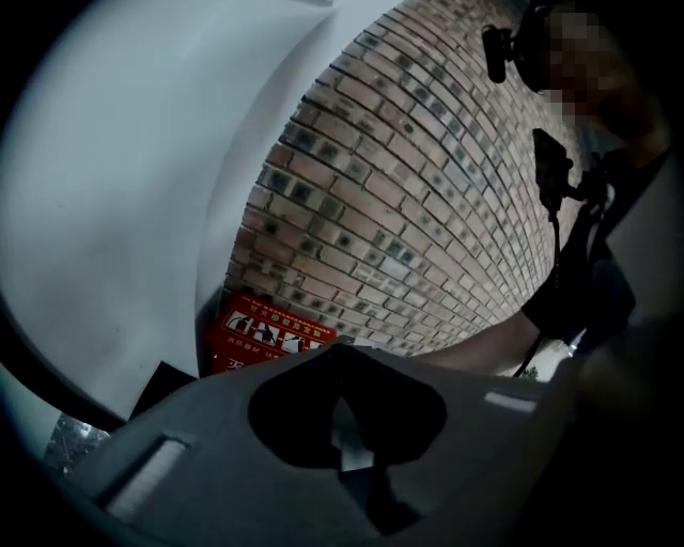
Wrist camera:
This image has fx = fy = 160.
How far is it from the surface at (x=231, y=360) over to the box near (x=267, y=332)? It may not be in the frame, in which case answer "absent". 5.1 inches
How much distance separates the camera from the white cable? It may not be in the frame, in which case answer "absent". absent
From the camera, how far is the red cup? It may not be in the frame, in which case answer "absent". absent
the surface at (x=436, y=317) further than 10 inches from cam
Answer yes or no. Yes
